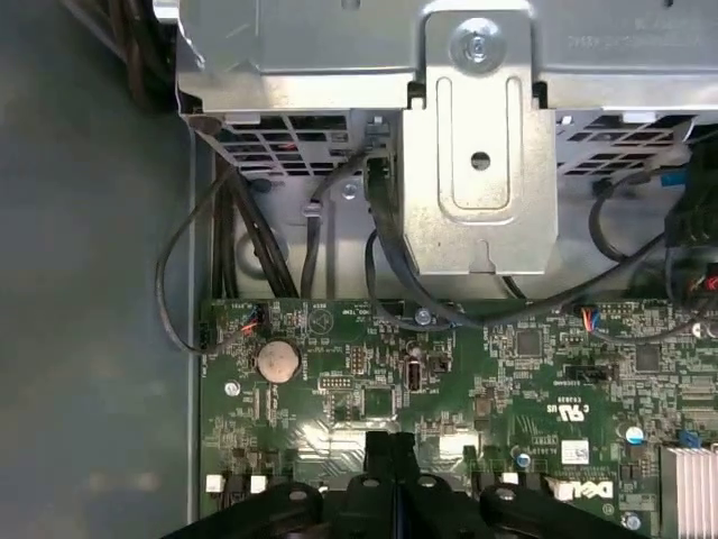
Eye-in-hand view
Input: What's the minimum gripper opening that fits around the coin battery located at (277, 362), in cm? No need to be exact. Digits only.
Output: 2
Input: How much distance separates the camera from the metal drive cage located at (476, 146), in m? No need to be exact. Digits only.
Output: 0.14
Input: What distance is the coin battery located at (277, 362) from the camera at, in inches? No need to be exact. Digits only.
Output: 8
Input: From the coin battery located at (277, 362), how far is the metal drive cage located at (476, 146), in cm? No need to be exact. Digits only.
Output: 13
